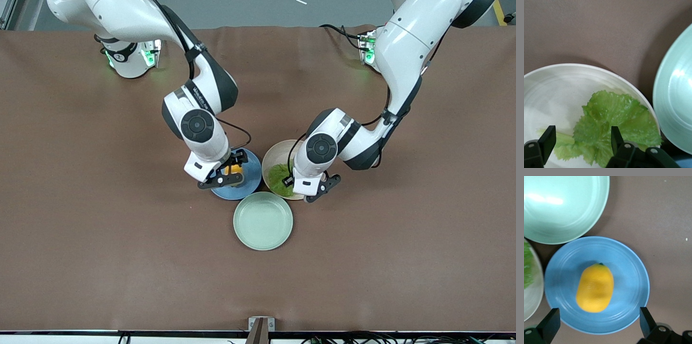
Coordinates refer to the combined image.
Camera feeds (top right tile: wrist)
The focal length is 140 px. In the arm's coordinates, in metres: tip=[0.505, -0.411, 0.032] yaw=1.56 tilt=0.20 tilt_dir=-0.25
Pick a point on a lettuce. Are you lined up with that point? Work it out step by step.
Lettuce: at (615, 119)
Spot straight below the gripper: (584, 130)
Gap right in the image ≈ 0.039 m
Gap up in the image ≈ 0.016 m
Image right, in the arm's axes = (cos(yaw), sin(yaw)) = (cos(1.56), sin(1.56)) = (0.011, 1.000)
Image up, in the arm's axes = (-sin(yaw), cos(yaw)) = (-1.000, 0.011)
Move = gap right * image right + gap up * image up = 0.039 * (0.011, 1.000) + 0.016 * (-1.000, 0.011) = (-0.016, 0.039) m
New position = tip + move = (0.505, -0.411) + (-0.016, 0.039) = (0.489, -0.372) m
Length of the move = sqrt((-0.016)^2 + 0.039^2) = 0.042 m
Lined up (within 0.02 m)? 0.042 >= 0.02, so no
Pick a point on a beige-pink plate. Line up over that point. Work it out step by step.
Beige-pink plate: at (542, 95)
Spot straight below the gripper: (584, 130)
Gap right in the image ≈ -0.057 m
Gap up in the image ≈ 0.043 m
Image right, in the arm's axes = (cos(yaw), sin(yaw)) = (cos(1.56), sin(1.56)) = (0.011, 1.000)
Image up, in the arm's axes = (-sin(yaw), cos(yaw)) = (-1.000, 0.011)
Move = gap right * image right + gap up * image up = -0.057 * (0.011, 1.000) + 0.043 * (-1.000, 0.011) = (-0.044, -0.057) m
New position = tip + move = (0.505, -0.411) + (-0.044, -0.057) = (0.461, -0.468) m
Length of the move = sqrt((-0.044)^2 + (-0.057)^2) = 0.072 m
Lined up before the move (within 0.02 m)? 0.072 >= 0.02, so no
